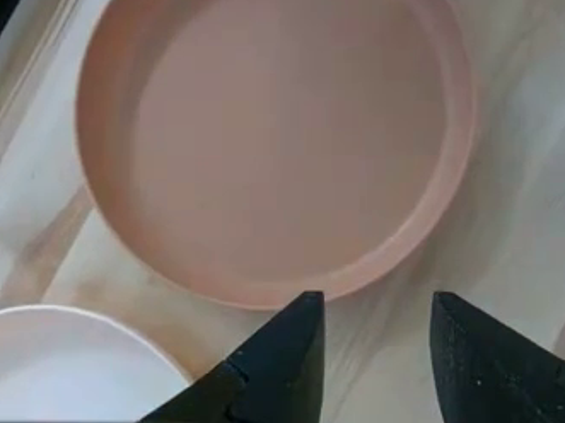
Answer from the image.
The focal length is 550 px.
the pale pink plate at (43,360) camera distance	28.7 centimeters.
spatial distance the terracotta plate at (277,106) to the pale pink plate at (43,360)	17.3 centimeters.
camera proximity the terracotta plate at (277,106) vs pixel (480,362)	Pixel (480,362).
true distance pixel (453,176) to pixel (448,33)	6.8 centimeters.
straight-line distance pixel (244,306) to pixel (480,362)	18.4 centimeters.
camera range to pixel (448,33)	25.1 centimeters.
